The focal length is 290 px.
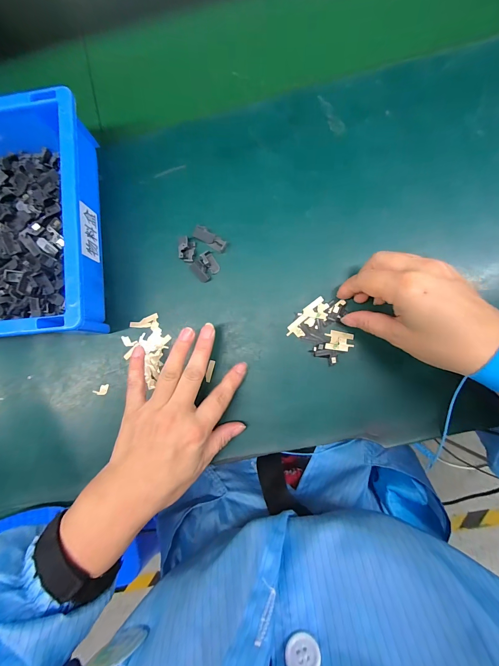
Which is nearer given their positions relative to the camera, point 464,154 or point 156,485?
point 156,485

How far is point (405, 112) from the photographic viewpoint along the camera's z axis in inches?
11.14

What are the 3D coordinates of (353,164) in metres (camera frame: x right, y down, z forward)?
(0.102, -0.166, 0.288)

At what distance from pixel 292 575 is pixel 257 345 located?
0.178m

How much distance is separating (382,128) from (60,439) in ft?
1.487

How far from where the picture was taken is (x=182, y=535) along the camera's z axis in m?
0.349

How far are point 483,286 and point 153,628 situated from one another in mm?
382

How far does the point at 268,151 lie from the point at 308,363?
21.7 centimetres

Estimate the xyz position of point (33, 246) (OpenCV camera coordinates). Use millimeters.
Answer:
(-209, -84, 282)

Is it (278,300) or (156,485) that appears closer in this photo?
(156,485)

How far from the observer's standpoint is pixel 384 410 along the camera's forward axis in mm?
275

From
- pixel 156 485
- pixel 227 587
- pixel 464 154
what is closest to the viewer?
pixel 227 587

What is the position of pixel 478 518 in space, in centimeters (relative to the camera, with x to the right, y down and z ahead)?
(72.0, 58.2, 91.6)

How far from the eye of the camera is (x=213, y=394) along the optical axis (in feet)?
0.866

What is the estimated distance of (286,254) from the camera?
0.288 meters

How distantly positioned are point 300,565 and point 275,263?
9.66 inches

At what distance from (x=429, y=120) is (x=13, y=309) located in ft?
1.429

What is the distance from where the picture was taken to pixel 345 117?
0.948 ft

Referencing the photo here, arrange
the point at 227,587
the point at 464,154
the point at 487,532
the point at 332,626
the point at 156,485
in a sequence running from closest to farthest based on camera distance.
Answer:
the point at 332,626, the point at 227,587, the point at 156,485, the point at 464,154, the point at 487,532

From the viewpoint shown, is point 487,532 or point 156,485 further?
point 487,532

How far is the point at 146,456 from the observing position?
0.231 meters

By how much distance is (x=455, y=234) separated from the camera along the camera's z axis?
282 millimetres

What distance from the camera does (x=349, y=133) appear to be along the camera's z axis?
28.8 cm
